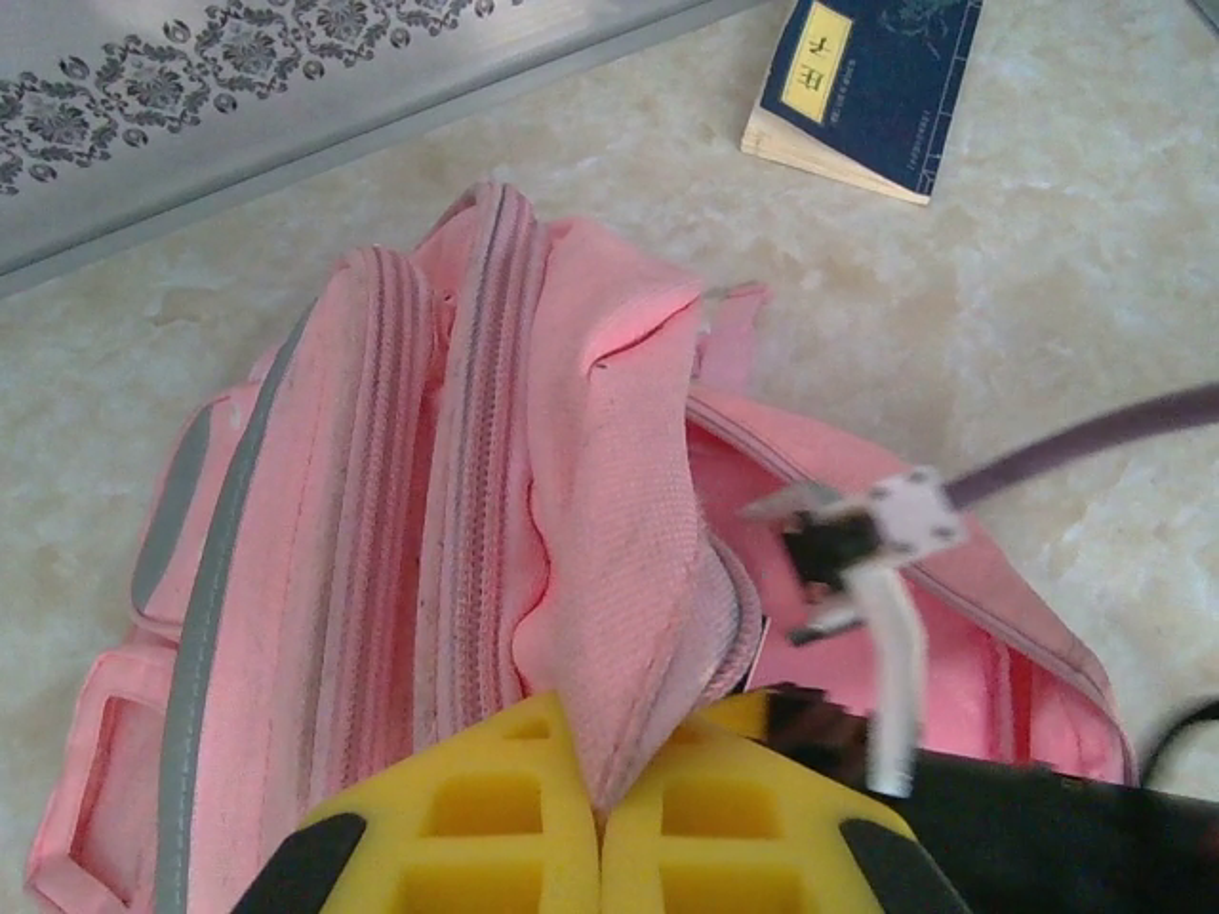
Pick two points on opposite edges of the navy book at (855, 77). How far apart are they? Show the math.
Real size ≈ 13.5 cm
Edges: (773, 55), (955, 104)
Apparent size = √((955 − 773)² + (104 − 55)²) = 188 px
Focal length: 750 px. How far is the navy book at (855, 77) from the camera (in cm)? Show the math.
Distance from the camera = focal length × real size ÷ apparent size = 750 × 13.5 ÷ 188 = 53.9 cm
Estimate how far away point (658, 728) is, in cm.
7.2
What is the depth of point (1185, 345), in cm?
47.4
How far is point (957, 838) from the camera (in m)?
0.174
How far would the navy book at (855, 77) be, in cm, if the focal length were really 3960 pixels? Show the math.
Distance from the camera = focal length × real size ÷ apparent size = 3960 × 13.5 ÷ 188 = 284.4 cm
